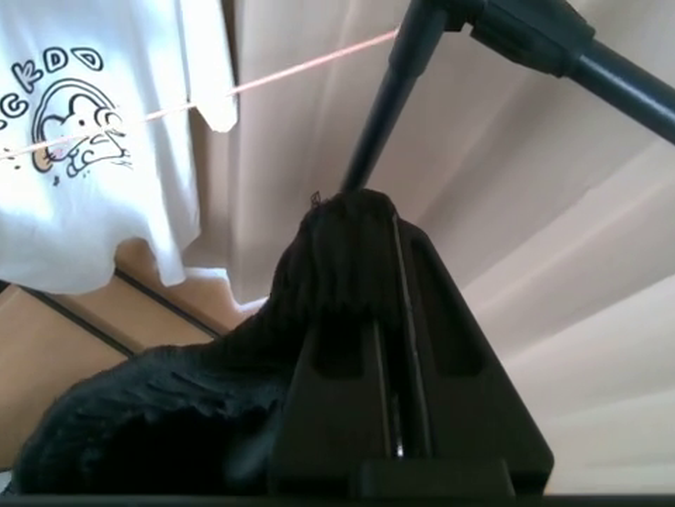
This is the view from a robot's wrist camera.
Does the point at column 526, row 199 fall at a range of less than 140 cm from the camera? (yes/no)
yes
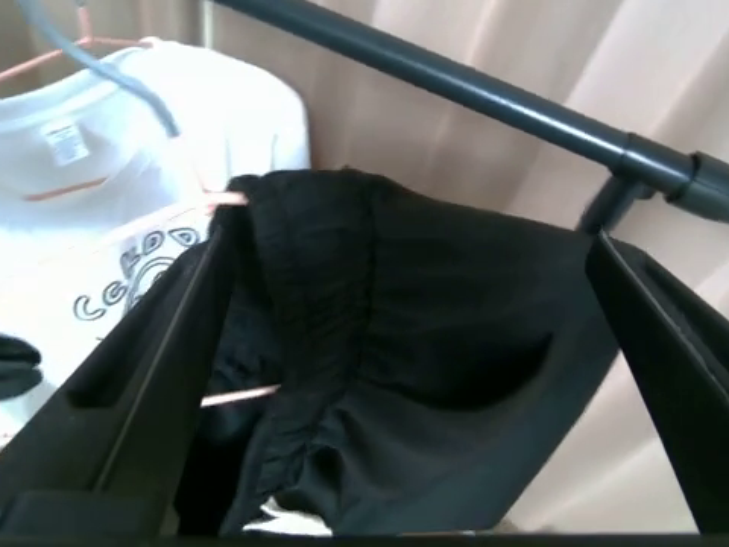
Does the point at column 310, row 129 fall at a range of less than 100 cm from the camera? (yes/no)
yes
